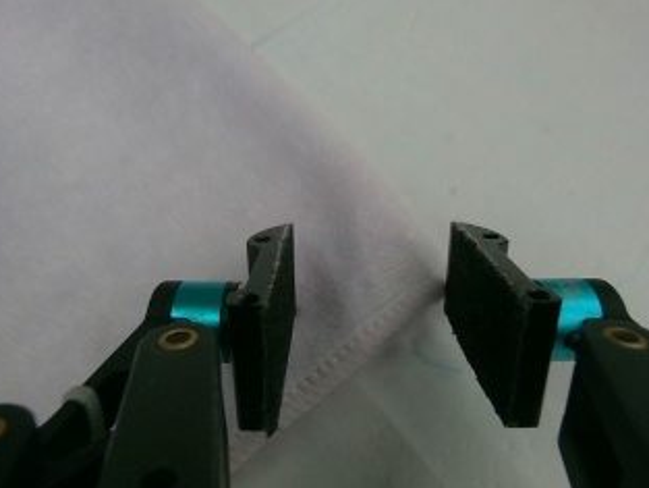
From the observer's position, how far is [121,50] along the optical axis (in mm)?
152

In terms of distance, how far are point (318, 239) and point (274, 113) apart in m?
0.04

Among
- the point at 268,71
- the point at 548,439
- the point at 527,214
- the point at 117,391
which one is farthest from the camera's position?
the point at 268,71

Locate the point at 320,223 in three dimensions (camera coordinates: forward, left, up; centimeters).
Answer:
(10.9, 0.1, 0.5)

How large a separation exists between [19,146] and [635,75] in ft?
0.63

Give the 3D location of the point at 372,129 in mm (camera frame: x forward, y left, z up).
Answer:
(137, -15, 35)

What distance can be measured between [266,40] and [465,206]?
0.09 metres

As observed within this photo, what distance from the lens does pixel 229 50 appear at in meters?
0.14

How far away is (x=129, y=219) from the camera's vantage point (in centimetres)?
11.4

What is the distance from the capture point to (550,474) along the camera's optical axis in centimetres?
9.7

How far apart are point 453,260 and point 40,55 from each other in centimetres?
15.3

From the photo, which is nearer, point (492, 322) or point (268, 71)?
point (492, 322)

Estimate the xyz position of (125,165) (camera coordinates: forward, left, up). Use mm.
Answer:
(124, 55, 22)

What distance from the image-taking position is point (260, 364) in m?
0.07

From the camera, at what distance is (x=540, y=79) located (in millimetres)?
146

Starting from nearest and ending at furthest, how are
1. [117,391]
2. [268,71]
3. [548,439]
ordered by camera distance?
[117,391] → [548,439] → [268,71]

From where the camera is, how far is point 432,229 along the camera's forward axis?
0.11 metres

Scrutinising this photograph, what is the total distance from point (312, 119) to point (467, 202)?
0.05 m

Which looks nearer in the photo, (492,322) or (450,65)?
(492,322)

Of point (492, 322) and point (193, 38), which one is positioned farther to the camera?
point (193, 38)

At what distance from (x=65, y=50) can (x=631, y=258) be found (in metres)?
0.19

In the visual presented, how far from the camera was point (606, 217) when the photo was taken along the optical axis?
124 millimetres

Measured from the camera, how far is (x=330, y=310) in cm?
9.8
